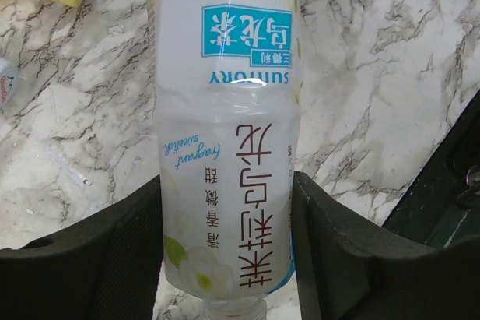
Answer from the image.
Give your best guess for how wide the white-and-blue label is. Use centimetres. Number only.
1.6
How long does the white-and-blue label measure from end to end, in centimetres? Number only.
3.1
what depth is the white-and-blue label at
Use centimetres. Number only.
11.1
